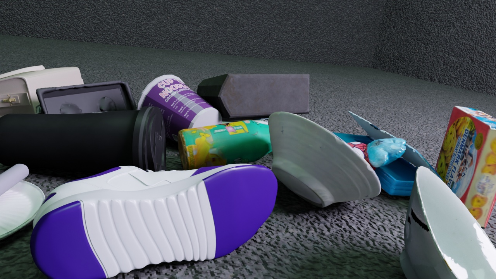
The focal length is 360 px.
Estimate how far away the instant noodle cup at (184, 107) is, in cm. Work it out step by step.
Edges: (155, 78), (212, 125)
Physical span ≈ 13.8 cm
Span in pixels = sqrt((212 - 155)^2 + (125 - 78)^2) = 74 px
Depth = focal length * physical span / span in pixels = 360 * 13.8 / 74 = 67.1 cm
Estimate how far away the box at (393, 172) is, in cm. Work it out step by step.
Edges: (348, 111), (412, 185)
Physical span ≈ 17.9 cm
Span in pixels = sqrt((412 - 348)^2 + (185 - 111)^2) = 98 px
Depth = focal length * physical span / span in pixels = 360 * 17.9 / 98 = 65.8 cm
